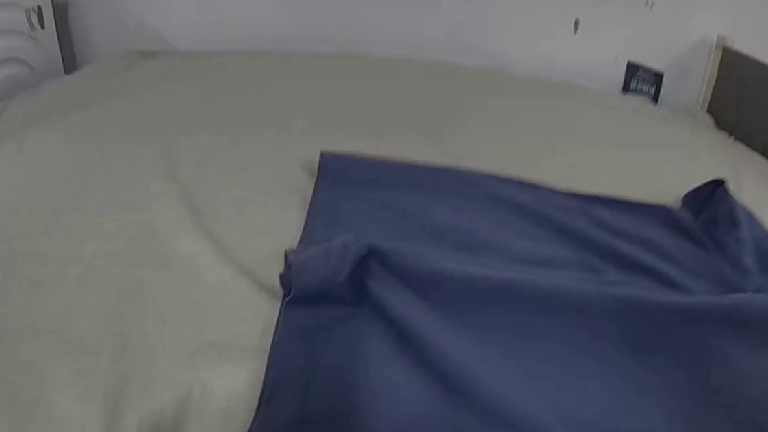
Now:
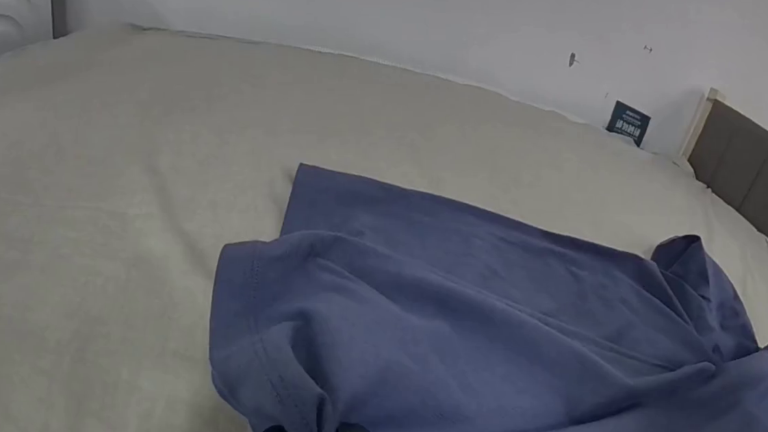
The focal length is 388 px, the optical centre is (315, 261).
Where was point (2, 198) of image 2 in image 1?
[33, 223]
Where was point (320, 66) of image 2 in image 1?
[328, 66]
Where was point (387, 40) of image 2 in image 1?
[391, 33]
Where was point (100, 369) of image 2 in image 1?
[139, 364]
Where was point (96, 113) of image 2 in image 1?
[115, 136]
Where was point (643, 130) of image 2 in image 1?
[658, 87]
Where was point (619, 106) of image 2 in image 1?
[630, 66]
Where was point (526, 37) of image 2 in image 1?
[528, 10]
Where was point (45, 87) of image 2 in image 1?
[63, 120]
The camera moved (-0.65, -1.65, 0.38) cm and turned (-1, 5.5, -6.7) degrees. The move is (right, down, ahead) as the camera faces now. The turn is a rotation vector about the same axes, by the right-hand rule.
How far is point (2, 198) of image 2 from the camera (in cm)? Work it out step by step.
Same point in image 1: (33, 223)
Lens distortion: too large to triangulate
Depth by eye ≈ 27.0 cm
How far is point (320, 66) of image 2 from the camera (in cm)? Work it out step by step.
Same point in image 1: (328, 66)
Lens distortion: too large to triangulate
Depth by eye ≈ 72.9 cm
